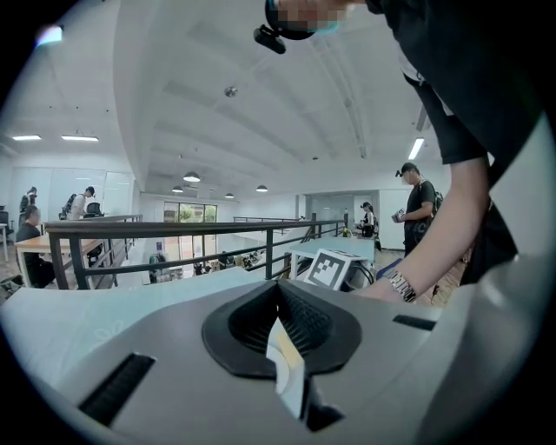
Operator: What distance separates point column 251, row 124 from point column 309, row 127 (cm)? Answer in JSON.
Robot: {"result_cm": 163.2}
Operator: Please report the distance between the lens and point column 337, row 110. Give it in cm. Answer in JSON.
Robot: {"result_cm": 243.8}
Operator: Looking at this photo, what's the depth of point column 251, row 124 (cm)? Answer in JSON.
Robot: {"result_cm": 319.8}
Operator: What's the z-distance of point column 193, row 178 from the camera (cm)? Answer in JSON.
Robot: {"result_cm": 336.2}
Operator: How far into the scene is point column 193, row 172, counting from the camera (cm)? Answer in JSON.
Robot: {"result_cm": 334.5}
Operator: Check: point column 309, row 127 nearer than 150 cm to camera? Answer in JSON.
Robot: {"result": false}
